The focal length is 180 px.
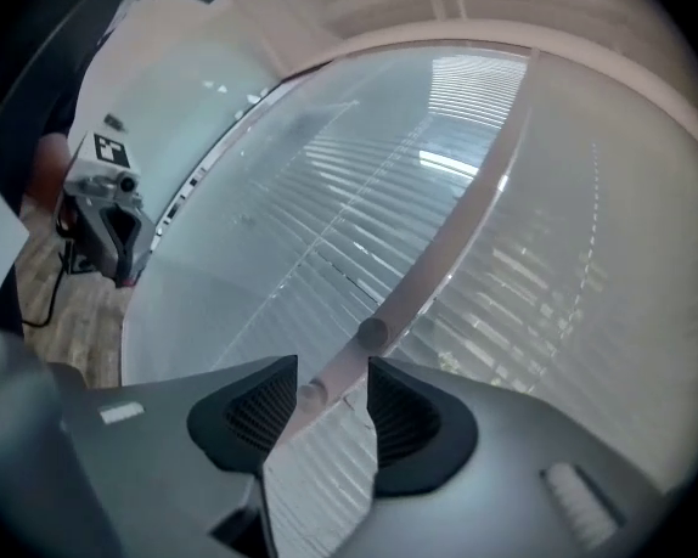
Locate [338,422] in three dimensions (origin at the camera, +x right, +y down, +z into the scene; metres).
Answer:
(-0.008, 0.150, 0.167)

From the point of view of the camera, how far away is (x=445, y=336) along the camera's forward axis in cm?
16.8

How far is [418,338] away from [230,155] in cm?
99.6

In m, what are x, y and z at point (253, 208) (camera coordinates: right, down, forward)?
(-0.240, -0.178, 0.407)

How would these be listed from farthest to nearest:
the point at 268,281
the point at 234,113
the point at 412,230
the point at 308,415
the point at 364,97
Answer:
the point at 234,113
the point at 364,97
the point at 268,281
the point at 412,230
the point at 308,415

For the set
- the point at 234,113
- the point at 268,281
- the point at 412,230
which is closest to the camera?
the point at 412,230

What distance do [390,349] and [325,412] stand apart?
0.095 m

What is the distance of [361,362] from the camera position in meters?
0.171

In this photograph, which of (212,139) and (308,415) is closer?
(308,415)

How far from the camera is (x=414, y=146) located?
27.4cm

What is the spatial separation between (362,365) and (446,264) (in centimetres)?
12.8

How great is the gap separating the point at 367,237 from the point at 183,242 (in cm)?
71.7

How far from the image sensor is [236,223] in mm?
418

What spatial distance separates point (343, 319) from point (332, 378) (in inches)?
2.84

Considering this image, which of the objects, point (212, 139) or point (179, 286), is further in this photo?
point (212, 139)

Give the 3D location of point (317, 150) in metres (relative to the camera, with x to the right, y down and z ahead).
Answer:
(-0.071, -0.314, 0.384)

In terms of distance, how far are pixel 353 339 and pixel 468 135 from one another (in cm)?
36.5

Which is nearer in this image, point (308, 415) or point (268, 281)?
point (308, 415)

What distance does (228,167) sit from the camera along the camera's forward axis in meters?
0.601

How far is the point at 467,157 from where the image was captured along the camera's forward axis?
0.223 metres

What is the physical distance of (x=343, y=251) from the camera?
0.858ft

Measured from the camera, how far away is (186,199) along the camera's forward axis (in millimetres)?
680

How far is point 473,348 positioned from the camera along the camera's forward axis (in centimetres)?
15.6
